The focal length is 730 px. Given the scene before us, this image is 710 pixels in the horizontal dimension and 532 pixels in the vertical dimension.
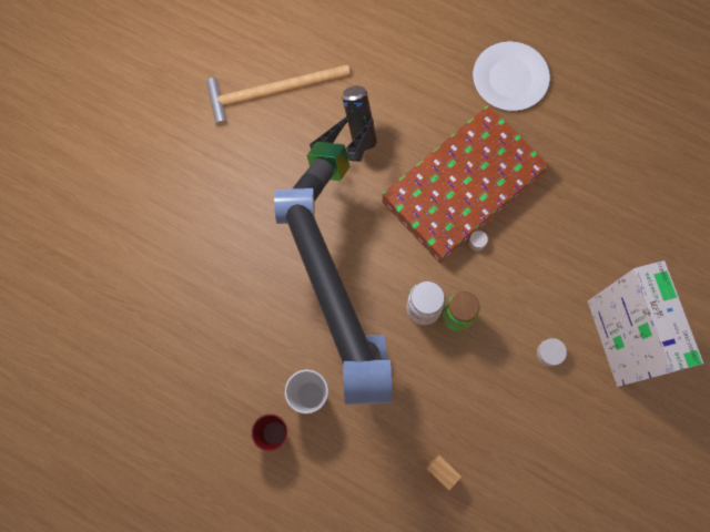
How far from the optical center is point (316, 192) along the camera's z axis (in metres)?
1.384

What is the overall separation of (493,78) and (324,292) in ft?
2.548

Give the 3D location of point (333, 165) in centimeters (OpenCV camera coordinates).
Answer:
(-4.2, -19.5, 142.7)

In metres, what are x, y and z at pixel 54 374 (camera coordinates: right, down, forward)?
(-0.633, 0.228, 1.548)

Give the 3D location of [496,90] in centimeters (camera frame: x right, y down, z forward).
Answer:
(32.4, -40.3, 168.2)

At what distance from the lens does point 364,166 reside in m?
1.648

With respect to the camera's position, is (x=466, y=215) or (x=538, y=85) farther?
(x=538, y=85)

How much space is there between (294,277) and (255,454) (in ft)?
1.242

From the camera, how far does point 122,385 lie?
1.539m

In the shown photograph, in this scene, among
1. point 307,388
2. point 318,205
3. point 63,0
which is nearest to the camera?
point 307,388

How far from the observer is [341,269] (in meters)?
1.590

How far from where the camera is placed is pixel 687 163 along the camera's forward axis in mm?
1633

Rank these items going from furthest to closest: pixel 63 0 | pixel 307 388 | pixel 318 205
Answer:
pixel 63 0, pixel 318 205, pixel 307 388

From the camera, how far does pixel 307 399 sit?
1.519m

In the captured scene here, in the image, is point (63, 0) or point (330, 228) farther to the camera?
point (63, 0)

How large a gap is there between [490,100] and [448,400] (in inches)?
26.82

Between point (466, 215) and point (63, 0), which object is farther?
point (63, 0)

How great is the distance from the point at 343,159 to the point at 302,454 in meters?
0.604

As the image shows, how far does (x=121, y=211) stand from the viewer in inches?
64.34

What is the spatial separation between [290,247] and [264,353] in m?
0.236

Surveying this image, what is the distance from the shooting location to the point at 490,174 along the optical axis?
5.176 ft

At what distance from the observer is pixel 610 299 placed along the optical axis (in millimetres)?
1429

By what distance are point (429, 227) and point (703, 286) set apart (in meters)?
0.598
